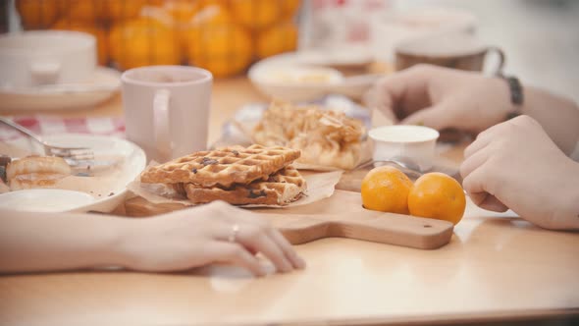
[request] Edge to edge, how wide is the white ceramic mug seen at (167, 109)?
[reply] 3.7 in
[request] Could you figure out which of the pile of oranges seen at (413, 194) and the white plate seen at (304, 80) is farther away?
[reply] the white plate
[request] Longest side of the pile of oranges seen at (413, 194) — how long?
[reply] 3.9 in
[request] Need the pastry seen at (233, 175)'s length.
[reply] 6.2 in
